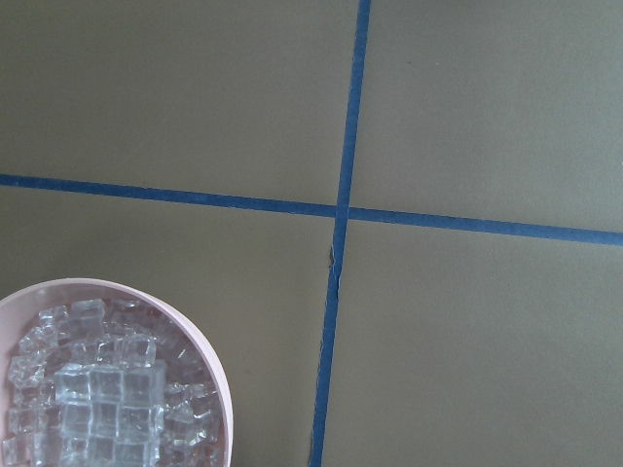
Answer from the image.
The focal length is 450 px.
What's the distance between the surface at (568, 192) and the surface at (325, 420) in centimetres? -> about 27.2 cm
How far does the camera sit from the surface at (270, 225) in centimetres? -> about 38.2 cm
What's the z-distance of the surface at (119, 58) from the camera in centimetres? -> about 40.3 cm
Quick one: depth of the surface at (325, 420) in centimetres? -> about 36.7 cm
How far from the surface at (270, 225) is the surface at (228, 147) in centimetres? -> about 7.7 cm
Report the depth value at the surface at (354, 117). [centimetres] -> about 38.3 cm
